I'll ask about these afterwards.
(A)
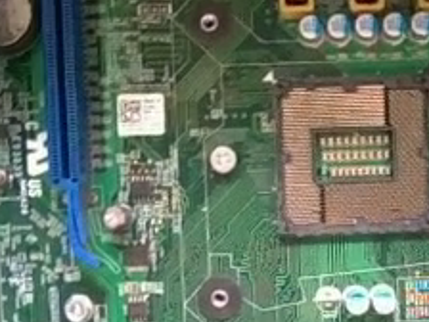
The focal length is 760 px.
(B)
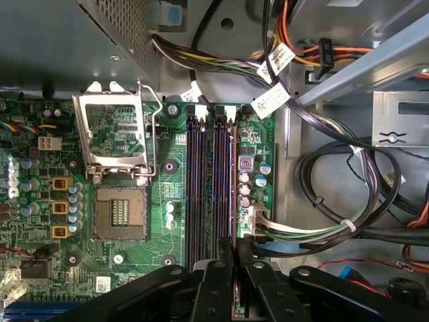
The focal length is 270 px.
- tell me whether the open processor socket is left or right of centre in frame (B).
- Left
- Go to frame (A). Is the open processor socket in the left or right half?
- Right
